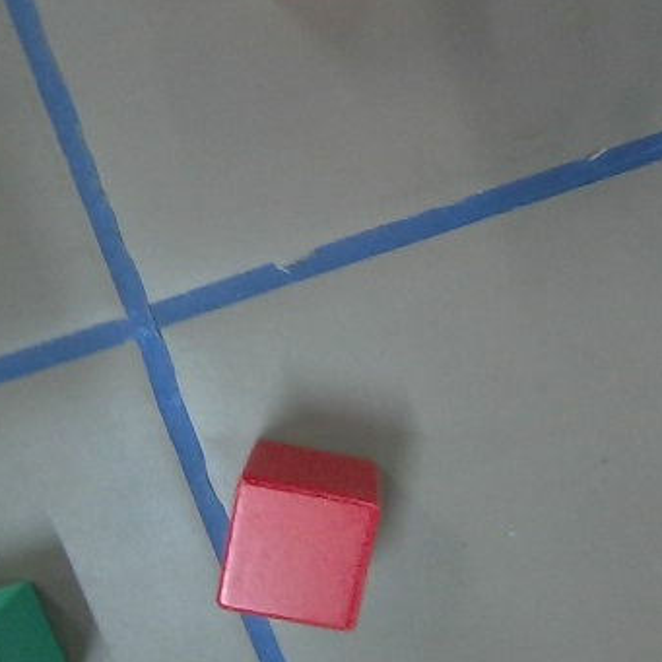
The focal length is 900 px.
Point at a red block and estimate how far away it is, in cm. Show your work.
Location: (307, 503)
Edge pixels: (286, 618), (317, 452)
Apparent size = sqrt((317 - 286)**2 + (618 - 452)**2) = 169 px
Physical size ~ 6.2 cm
Depth = focal length * physical size / apparent size = 900 * 6.2 / 169 = 33.0 cm
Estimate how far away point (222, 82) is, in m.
0.324
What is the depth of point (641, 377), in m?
0.349
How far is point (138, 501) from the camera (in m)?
0.354
